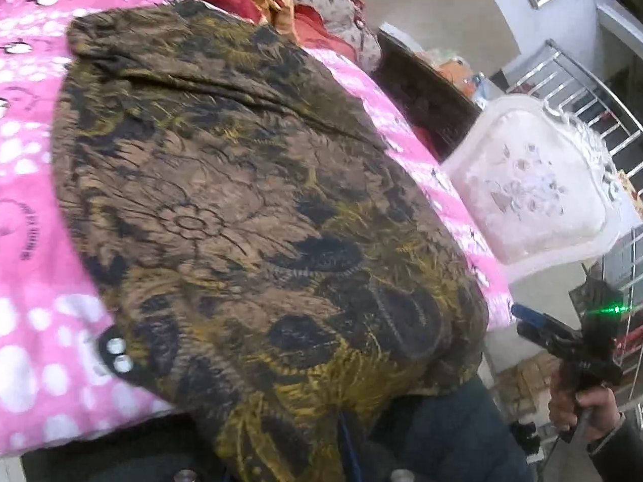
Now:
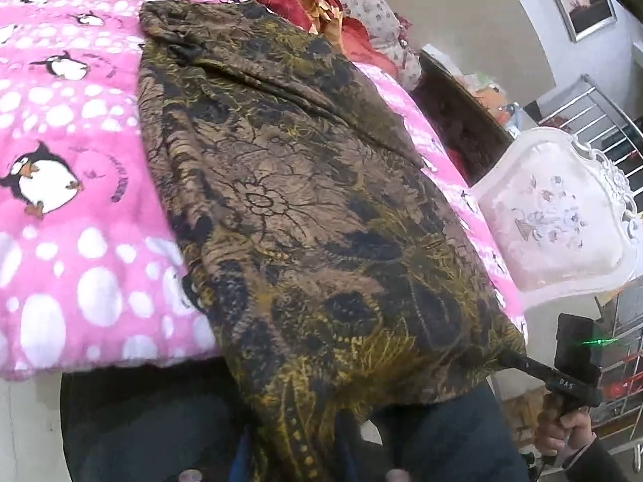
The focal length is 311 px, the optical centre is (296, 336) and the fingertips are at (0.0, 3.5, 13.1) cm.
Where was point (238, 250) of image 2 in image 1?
[164, 284]
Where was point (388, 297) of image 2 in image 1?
[346, 316]
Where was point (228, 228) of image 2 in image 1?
[146, 266]
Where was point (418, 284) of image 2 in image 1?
[386, 289]
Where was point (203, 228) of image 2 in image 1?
[118, 268]
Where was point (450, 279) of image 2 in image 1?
[423, 273]
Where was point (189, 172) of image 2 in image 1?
[101, 208]
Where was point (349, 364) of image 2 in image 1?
[309, 396]
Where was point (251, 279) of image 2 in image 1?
[182, 312]
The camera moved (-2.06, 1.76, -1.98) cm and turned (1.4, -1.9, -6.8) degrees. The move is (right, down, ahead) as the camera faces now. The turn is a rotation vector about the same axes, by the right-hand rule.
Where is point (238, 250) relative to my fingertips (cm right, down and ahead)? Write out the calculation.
Match in image 1: (164, 284)
Lens distortion: too large to triangulate
Depth ≈ 12.6 cm
Right of the camera = (x − centre x) × depth / focal length = (238 − 296) × 12.6 / 311 = -2.3 cm
Down from the camera = (y − centre y) × depth / focal length = (250 − 336) × 12.6 / 311 = -3.5 cm
From the fingertips = (right, down, depth) − fingertips = (-2.3, -3.5, 12.6) − (0.0, 3.5, 13.1) = (-2.3, -7.0, -0.5) cm
Between the fingers? no
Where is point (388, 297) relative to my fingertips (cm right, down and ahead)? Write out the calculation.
Match in image 1: (346, 316)
Lens distortion: small
With the camera's turn undone = (346, 316) rotated by (-1.4, 1.9, 6.8) degrees = (358, 330)
Shift in y = 330 − 297 = 33 px
Pixels from centre = 330 − 336 = -6 px
Depth = (focal length × move down − pixels from centre × move ahead) / shift = (311 × 1.76 − (-6) × (-1.98)) / 33 = (547.36 − 11.88) / 33 = 535.48 / 33 = 16.2 cm
Right of the camera ≈ 5.0 cm
Down from the camera ≈ -2.1 cm
From the fingertips = (right, down, depth) − fingertips = (5.0, -2.1, 16.2) − (0.0, 3.5, 13.1) = (5.0, -5.6, 3.1) cm
Between the fingers? no
